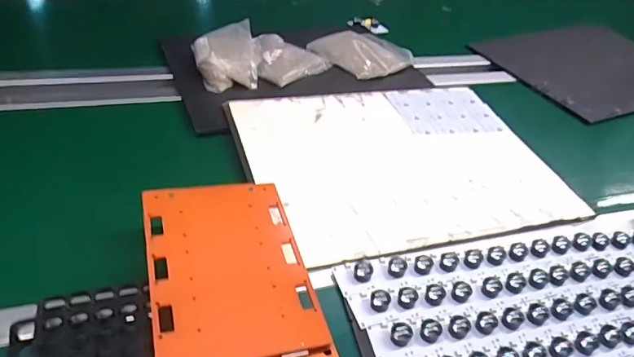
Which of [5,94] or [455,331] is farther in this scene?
[5,94]

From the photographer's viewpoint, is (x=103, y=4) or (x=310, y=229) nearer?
(x=310, y=229)

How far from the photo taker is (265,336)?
45.8 centimetres

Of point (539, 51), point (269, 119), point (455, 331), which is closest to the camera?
point (455, 331)

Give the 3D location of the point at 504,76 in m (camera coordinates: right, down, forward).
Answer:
(0.412, -0.224, 1.074)

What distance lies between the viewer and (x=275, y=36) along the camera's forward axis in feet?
3.312

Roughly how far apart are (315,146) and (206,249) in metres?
0.298

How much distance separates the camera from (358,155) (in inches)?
29.69

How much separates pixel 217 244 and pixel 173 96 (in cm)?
42.2

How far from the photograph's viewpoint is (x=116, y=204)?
0.836m

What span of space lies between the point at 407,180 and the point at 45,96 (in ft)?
2.012

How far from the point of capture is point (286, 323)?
0.470 m

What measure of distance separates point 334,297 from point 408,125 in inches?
14.82

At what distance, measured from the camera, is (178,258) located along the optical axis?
1.662 ft

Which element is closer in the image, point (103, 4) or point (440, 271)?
point (440, 271)

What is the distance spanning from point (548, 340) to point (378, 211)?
0.251 meters

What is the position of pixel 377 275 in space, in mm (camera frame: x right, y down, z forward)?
(72, 115, 582)

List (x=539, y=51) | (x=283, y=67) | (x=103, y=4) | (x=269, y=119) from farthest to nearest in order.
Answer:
(x=103, y=4), (x=539, y=51), (x=283, y=67), (x=269, y=119)

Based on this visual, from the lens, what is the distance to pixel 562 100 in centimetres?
97.4

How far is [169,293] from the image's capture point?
1.557ft

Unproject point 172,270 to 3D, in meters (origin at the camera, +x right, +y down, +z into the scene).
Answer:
(-0.146, 0.093, 0.495)

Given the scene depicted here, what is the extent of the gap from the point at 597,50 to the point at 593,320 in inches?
32.21

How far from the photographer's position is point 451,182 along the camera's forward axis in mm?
734
